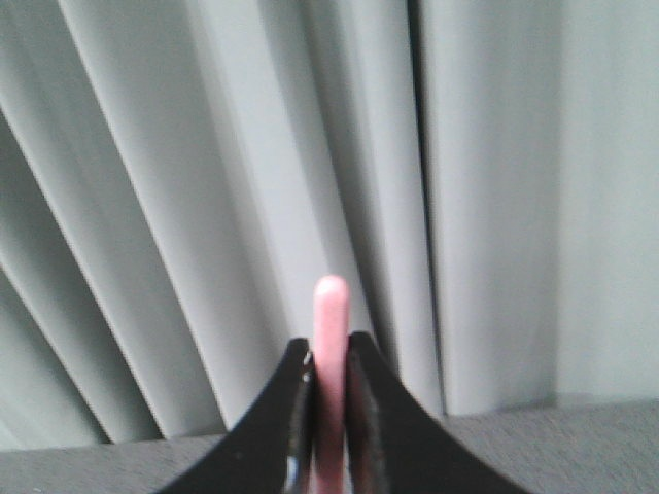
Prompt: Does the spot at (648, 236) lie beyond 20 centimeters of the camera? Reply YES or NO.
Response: YES

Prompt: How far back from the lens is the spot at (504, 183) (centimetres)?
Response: 42.8 centimeters

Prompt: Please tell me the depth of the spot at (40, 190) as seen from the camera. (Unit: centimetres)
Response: 49.1 centimeters

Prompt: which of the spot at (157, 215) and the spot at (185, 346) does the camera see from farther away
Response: the spot at (185, 346)

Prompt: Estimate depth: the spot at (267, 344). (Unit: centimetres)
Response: 54.9 centimeters

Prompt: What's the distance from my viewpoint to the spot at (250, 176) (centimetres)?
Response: 45.2 centimeters

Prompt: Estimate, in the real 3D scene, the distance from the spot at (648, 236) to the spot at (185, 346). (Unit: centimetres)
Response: 46.3 centimeters

